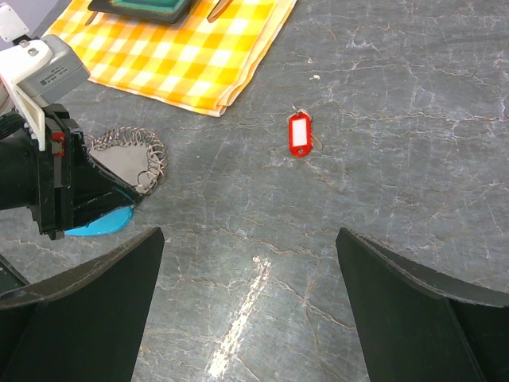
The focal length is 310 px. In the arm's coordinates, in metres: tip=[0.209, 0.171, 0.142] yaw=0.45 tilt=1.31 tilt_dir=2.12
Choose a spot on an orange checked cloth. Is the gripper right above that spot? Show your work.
Orange checked cloth: pixel (195, 65)
Going straight down, the gripper lands at: (302, 277)
Error right in the picture ≈ -0.116 m
Error up in the picture ≈ 0.269 m
Picture right, in the arm's axes = (cos(yaw), sin(yaw)) = (cos(0.45), sin(0.45)) = (0.900, 0.435)
Picture up, in the arm's axes = (-sin(yaw), cos(yaw)) = (-0.435, 0.900)
Move = error right × picture right + error up × picture up = -0.116 × (0.900, 0.435) + 0.269 × (-0.435, 0.900) = (-0.221, 0.192) m
New position = tip + move = (0.209, 0.171) + (-0.221, 0.192) = (-0.012, 0.363) m
Length of the move = √((-0.221)² + 0.192²) = 0.293 m
Lined up (within 0.02 m)? 0.293 ≥ 0.02, so no
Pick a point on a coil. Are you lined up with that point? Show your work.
Coil: pixel (124, 137)
Going straight down, the gripper lands at: (302, 277)
Error right in the picture ≈ -0.217 m
Error up in the picture ≈ 0.188 m
Picture right, in the arm's axes = (cos(yaw), sin(yaw)) = (cos(0.45), sin(0.45)) = (0.900, 0.435)
Picture up, in the arm's axes = (-sin(yaw), cos(yaw)) = (-0.435, 0.900)
Move = error right × picture right + error up × picture up = -0.217 × (0.900, 0.435) + 0.188 × (-0.435, 0.900) = (-0.277, 0.075) m
New position = tip + move = (0.209, 0.171) + (-0.277, 0.075) = (-0.068, 0.246) m
Length of the move = √((-0.277)² + 0.075²) = 0.287 m
Lined up (within 0.02 m)? 0.287 ≥ 0.02, so no
